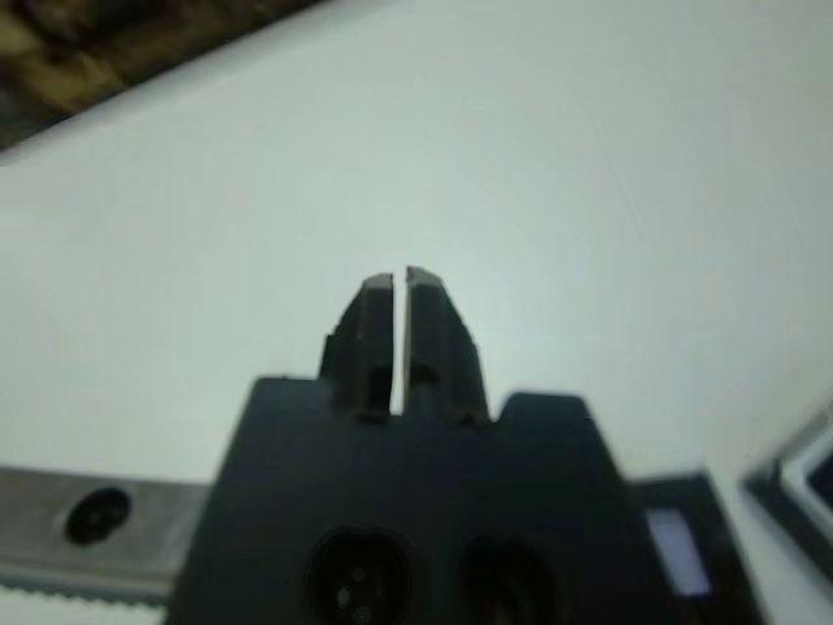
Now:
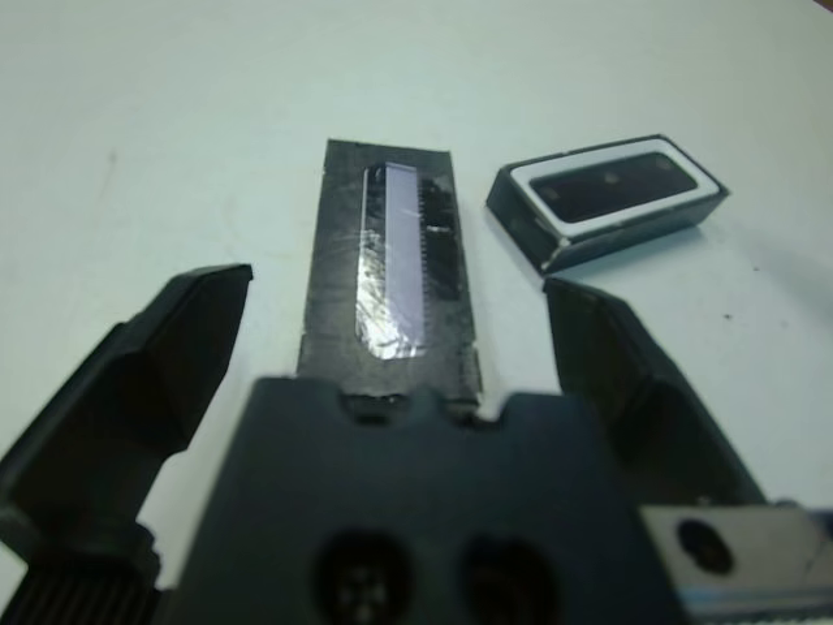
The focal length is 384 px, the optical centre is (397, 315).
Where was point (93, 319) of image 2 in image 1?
out of view
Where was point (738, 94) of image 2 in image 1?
out of view
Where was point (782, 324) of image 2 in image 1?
out of view
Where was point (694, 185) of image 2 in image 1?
out of view
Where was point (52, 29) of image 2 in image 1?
[191, 296]
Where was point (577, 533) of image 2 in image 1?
on the gripper
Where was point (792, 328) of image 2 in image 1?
out of view
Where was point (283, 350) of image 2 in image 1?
out of view
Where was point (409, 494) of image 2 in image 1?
on the gripper
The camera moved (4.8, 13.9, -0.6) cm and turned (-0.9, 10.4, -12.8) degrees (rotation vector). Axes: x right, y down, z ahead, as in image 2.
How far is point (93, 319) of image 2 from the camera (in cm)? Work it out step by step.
In image 1: out of view, so can't triangulate
Depth by eye ≈ 13.6 cm
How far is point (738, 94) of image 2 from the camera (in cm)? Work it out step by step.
In image 1: out of view, so can't triangulate
Depth by eye ≈ 29.8 cm
